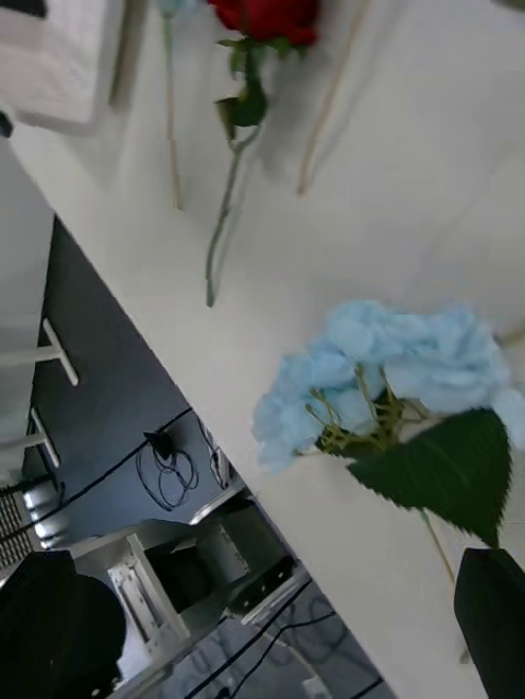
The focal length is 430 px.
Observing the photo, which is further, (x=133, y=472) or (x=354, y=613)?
(x=133, y=472)

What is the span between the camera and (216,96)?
0.41m

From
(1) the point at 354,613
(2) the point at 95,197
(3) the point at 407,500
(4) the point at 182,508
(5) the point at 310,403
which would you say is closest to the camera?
(3) the point at 407,500

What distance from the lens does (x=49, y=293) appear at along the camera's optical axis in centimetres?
291.2

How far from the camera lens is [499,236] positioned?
25.9 cm

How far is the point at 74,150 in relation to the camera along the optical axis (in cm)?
65.1

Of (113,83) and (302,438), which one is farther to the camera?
(113,83)

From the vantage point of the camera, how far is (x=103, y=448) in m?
2.75

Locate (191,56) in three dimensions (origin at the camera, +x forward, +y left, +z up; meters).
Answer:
(0.425, 0.065, 0.295)

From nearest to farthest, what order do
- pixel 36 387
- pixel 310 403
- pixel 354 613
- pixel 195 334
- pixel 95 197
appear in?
pixel 310 403 → pixel 354 613 → pixel 195 334 → pixel 95 197 → pixel 36 387

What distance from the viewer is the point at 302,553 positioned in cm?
44.5

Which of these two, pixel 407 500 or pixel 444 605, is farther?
pixel 444 605

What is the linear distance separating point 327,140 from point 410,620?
40.2 centimetres

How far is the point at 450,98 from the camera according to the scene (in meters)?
0.27

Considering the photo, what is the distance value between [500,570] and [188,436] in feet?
6.46

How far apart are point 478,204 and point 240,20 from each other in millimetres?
215

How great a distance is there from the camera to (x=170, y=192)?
49.3 centimetres

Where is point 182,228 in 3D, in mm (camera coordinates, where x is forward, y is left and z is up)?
(489, 85, 139)

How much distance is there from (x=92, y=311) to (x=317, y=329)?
92.41 inches

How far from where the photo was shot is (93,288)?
241.8cm

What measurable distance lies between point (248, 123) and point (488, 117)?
0.17m

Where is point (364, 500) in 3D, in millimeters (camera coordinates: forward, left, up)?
(372, -94, -130)

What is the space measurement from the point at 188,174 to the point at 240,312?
163 mm
